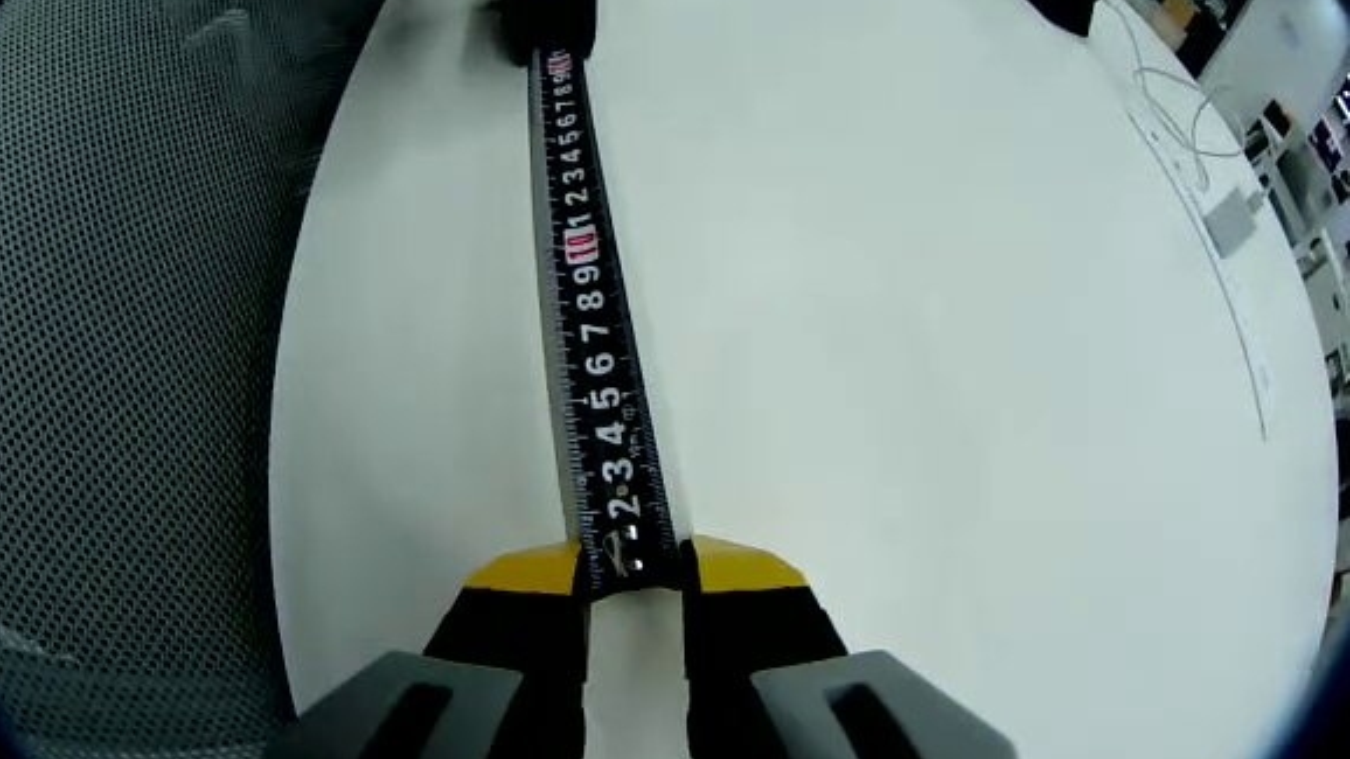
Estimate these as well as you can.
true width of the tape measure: 2.5 centimetres.
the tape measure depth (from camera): 13.2 centimetres.
